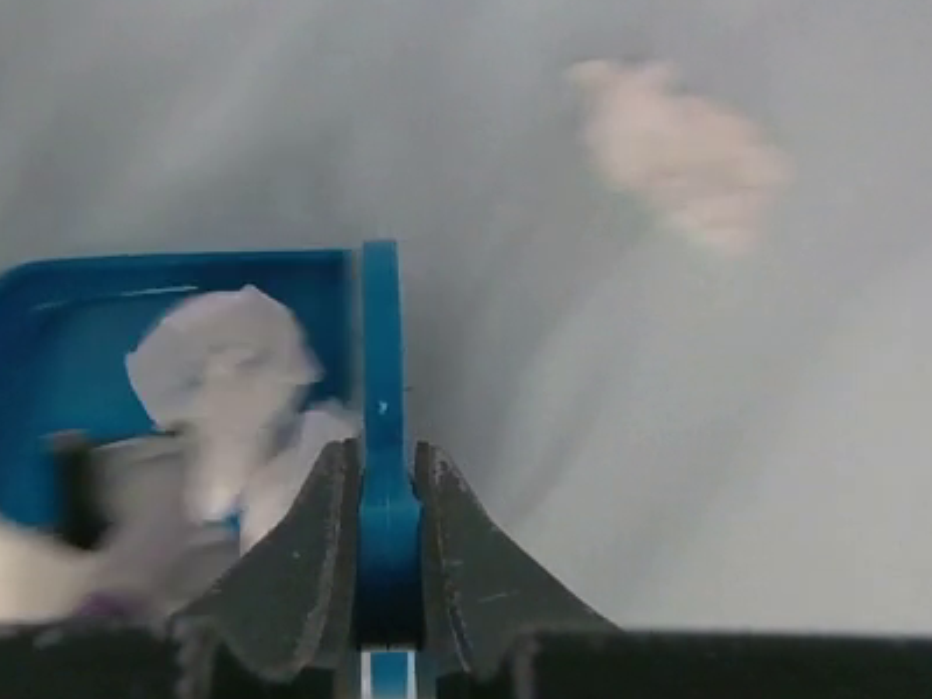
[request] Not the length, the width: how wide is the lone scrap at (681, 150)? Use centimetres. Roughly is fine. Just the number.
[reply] 4
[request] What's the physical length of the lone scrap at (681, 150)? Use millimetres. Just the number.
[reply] 69
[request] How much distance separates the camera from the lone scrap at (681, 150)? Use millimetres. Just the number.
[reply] 260
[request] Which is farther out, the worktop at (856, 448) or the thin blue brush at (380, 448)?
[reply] worktop
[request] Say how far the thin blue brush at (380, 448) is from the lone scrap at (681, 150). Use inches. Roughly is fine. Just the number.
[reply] 7
